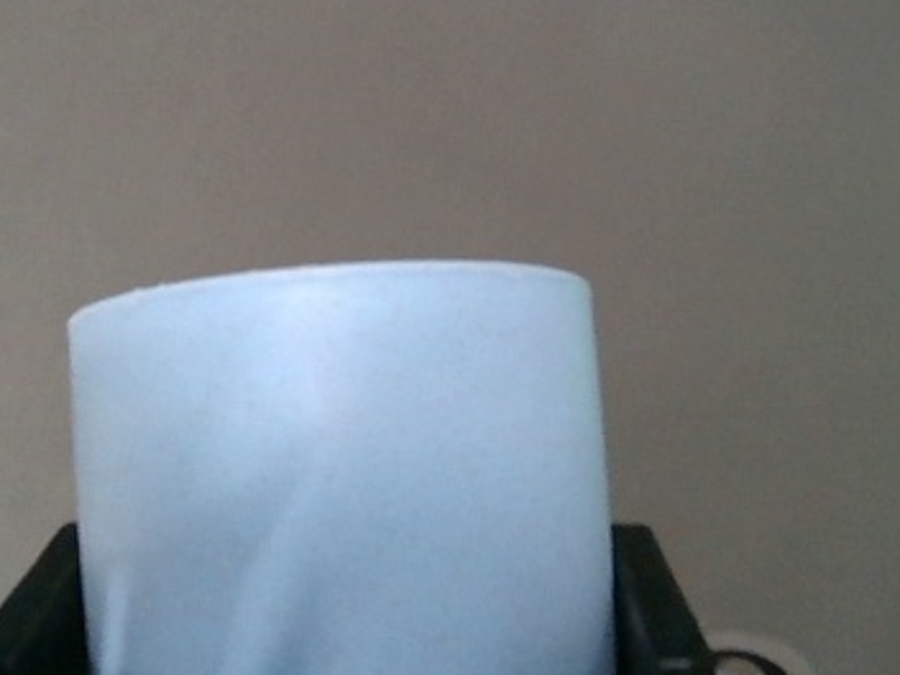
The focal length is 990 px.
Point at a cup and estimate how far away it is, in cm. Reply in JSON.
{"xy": [349, 545], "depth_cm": 10.5}
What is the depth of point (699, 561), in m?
0.550
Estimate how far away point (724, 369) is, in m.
0.531
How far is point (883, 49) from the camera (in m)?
0.503
